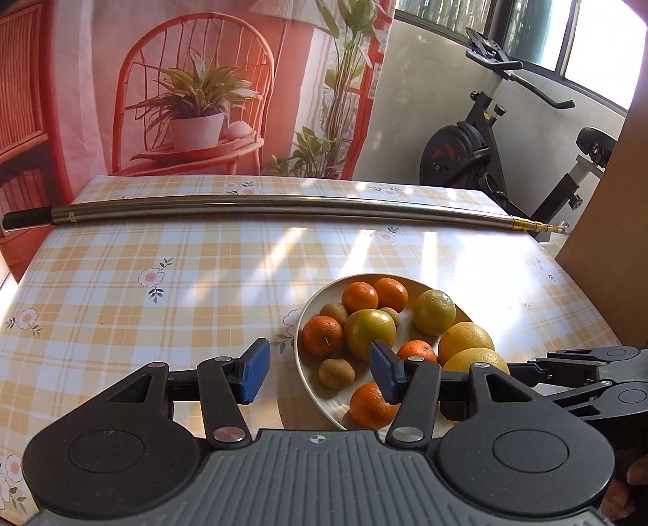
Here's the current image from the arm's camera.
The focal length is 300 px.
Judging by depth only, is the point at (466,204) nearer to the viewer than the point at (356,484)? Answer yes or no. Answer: no
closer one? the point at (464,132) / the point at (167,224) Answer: the point at (167,224)
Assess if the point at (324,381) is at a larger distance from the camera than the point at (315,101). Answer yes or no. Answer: no
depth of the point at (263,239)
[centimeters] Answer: 38.1 cm
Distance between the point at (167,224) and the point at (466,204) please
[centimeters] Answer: 58.4 cm
